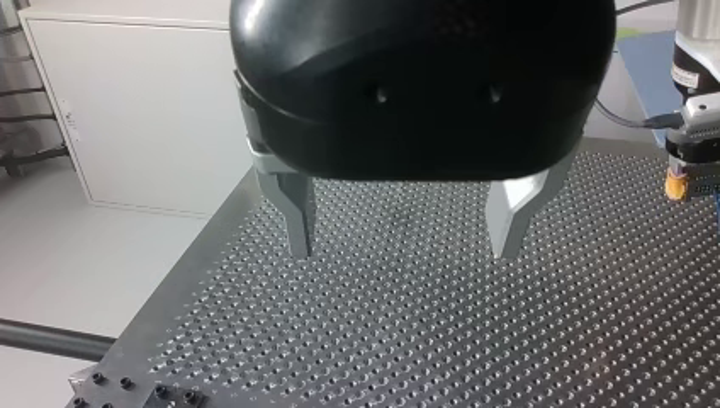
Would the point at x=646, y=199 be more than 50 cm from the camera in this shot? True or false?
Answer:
True.
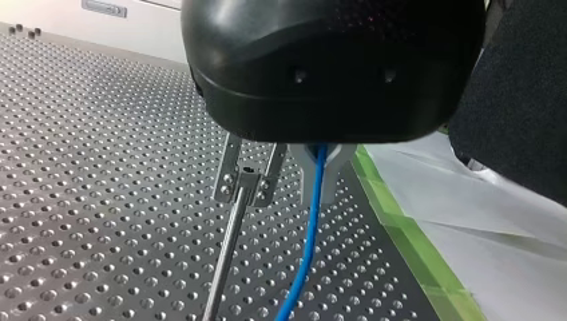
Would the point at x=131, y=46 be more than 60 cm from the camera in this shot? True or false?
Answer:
True.
